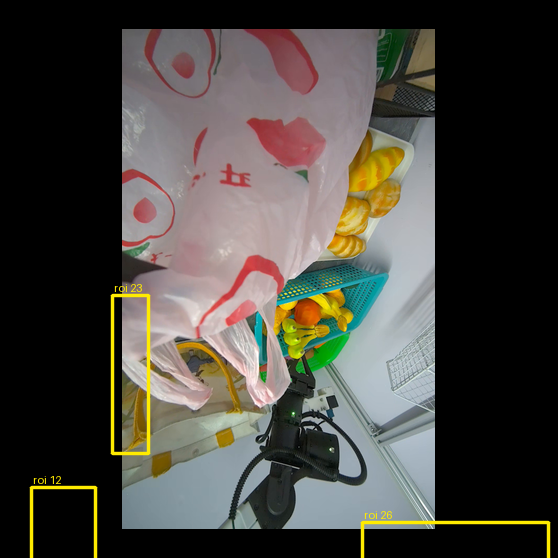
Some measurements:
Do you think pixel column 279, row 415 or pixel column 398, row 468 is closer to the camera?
Pixel column 279, row 415

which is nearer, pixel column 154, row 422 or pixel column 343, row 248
Pixel column 154, row 422

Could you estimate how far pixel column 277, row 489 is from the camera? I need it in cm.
29 centimetres

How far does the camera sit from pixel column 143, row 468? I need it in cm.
36 centimetres

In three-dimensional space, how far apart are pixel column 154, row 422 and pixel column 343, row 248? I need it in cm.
50 centimetres

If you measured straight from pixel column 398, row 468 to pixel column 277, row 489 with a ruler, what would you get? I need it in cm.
55 centimetres

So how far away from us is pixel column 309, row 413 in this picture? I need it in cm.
40 centimetres

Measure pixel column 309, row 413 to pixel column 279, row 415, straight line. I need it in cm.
7 centimetres

